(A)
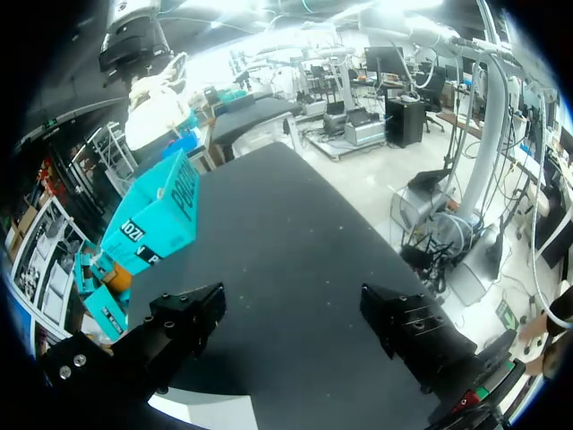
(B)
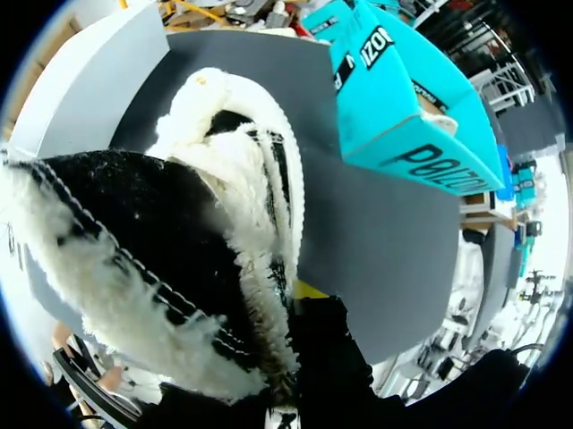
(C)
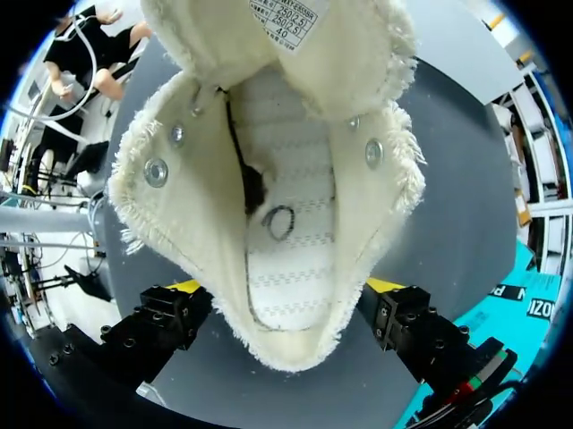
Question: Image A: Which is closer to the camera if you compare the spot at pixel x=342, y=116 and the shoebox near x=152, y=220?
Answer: The shoebox near x=152, y=220

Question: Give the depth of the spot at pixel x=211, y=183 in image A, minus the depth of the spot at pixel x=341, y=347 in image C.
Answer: 52.0 cm

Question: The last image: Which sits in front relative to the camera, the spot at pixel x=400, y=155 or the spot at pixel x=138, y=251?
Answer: The spot at pixel x=400, y=155

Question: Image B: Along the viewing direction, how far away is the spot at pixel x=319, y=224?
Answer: 25.6 cm

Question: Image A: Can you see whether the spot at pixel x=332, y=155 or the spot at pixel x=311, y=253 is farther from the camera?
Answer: The spot at pixel x=332, y=155

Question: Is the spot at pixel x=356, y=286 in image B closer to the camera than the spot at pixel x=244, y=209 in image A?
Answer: Yes

